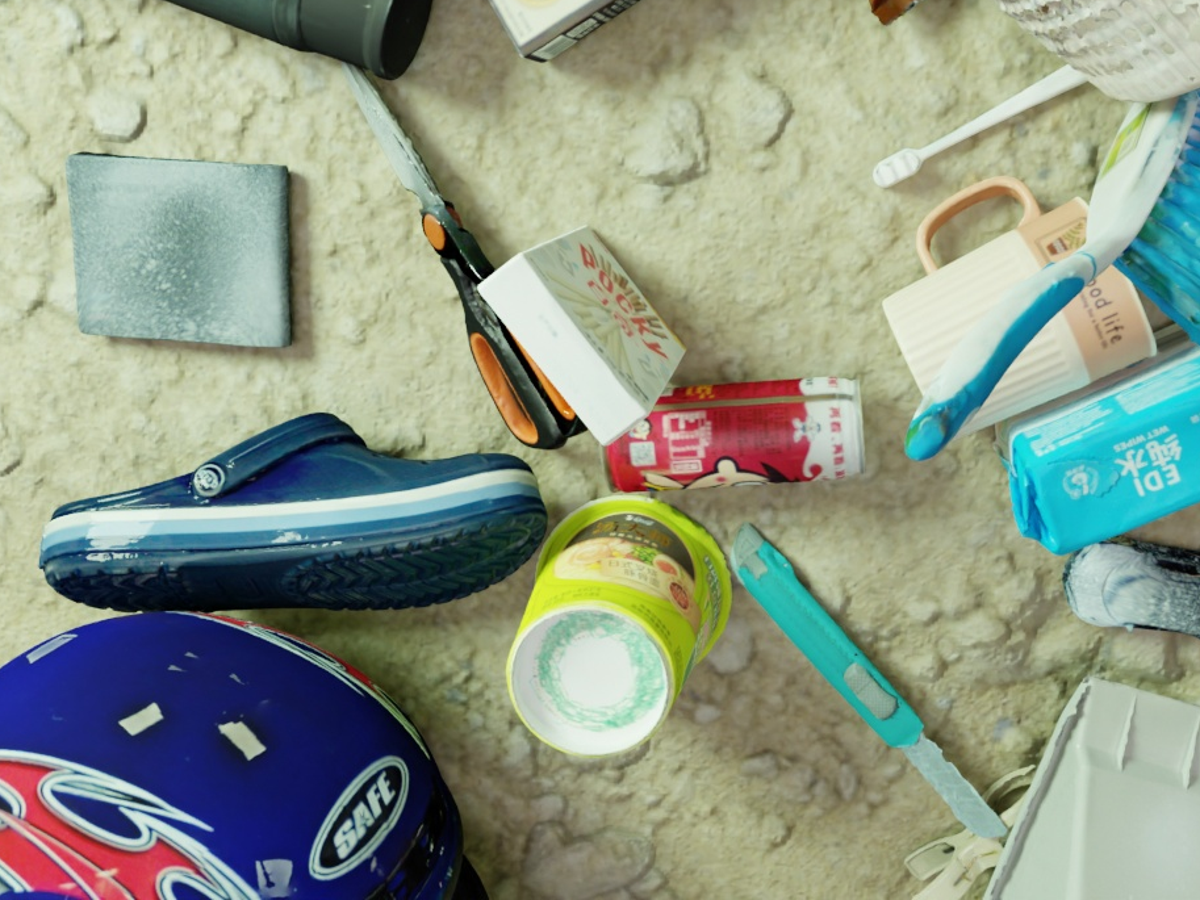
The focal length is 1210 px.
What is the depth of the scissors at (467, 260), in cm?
60.3
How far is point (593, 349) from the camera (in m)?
0.549
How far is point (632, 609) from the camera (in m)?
0.561
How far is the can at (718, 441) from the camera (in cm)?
62.3
